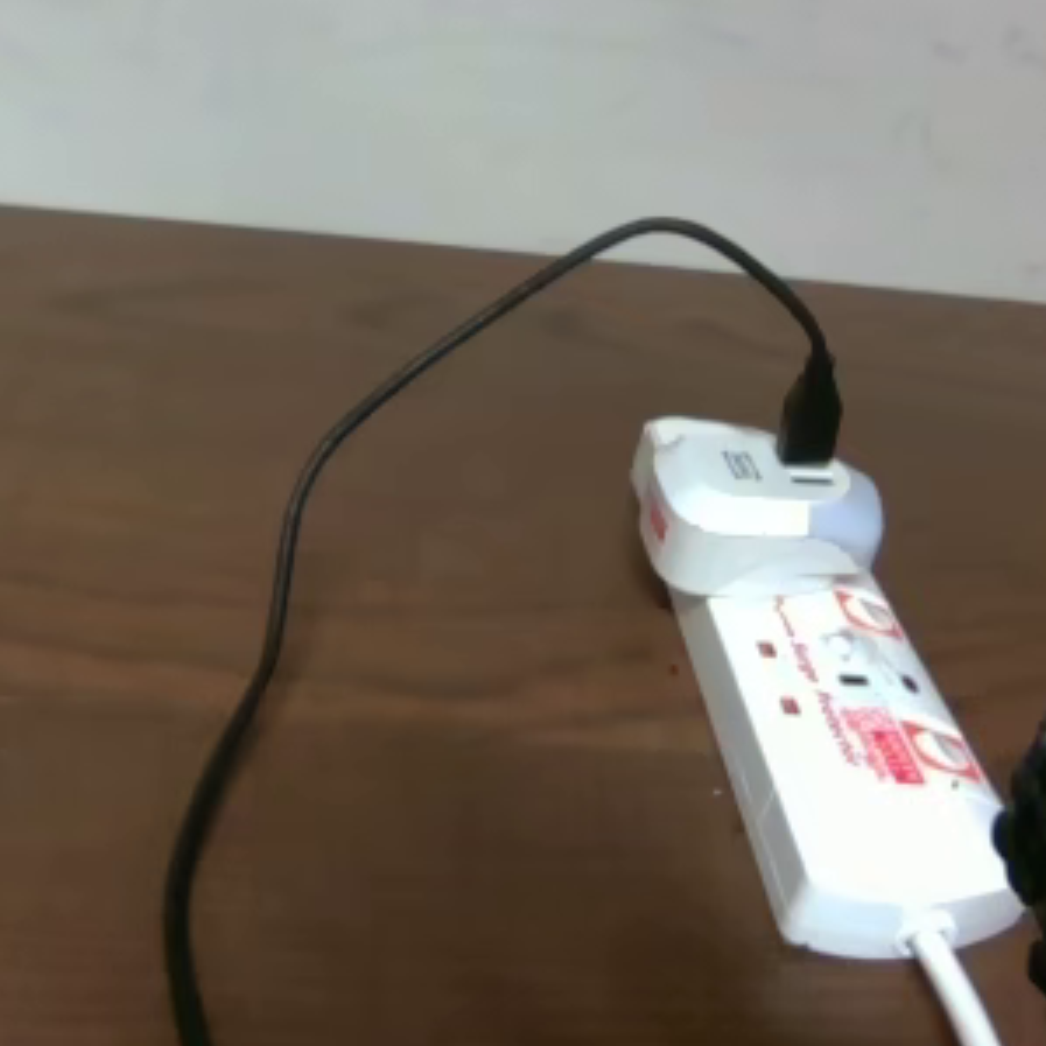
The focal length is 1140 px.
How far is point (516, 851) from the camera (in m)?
0.294
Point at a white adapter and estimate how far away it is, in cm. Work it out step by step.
Position in the image: (743, 484)
Opposite edges: (735, 424), (928, 980)
Apparent span = sqrt((928 - 735)**2 + (980 - 424)**2) = 589 px
True span ~ 16.2 cm
Distance = focal length * true span / apparent span = 1140 * 16.2 / 589 = 31.4 cm
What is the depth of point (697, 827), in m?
0.305
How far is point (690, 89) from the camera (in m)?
0.570
